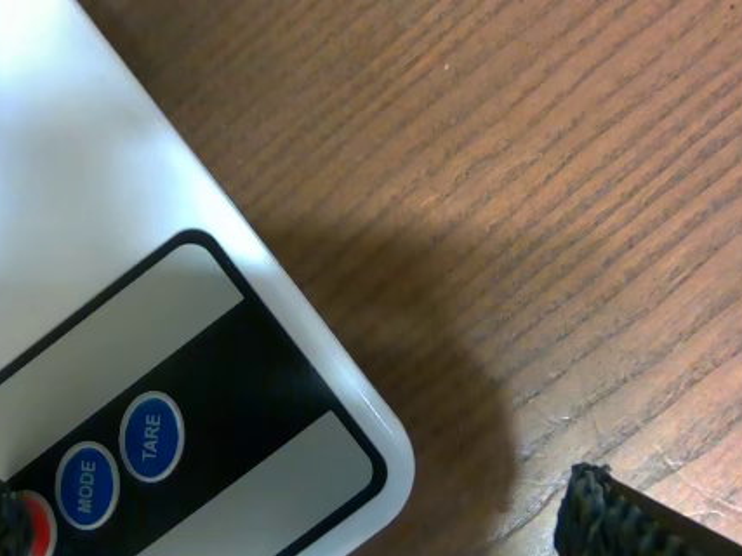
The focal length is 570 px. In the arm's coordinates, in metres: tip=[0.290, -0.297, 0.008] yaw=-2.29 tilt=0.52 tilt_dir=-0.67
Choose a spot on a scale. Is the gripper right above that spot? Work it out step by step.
Scale: at (99, 358)
Where the gripper would land: (288, 510)
Offset right in the image ≈ -0.032 m
Offset up in the image ≈ 0.025 m
Image right, in the arm's axes = (cos(yaw), sin(yaw)) = (cos(-2.29), sin(-2.29)) = (-0.659, -0.752)
Image up, in the arm's axes = (-sin(yaw), cos(yaw)) = (0.752, -0.659)
Move = offset right × image right + offset up × image up = -0.032 × (-0.659, -0.752) + 0.025 × (0.752, -0.659) = (0.040, 0.008) m
Goal = tip + move = (0.290, -0.297) + (0.040, 0.008) = (0.330, -0.289) m
Length of the move = √(0.040² + 0.008²) = 0.041 m
Lined up (within 0.02 m)? 0.041 ≥ 0.02, so no
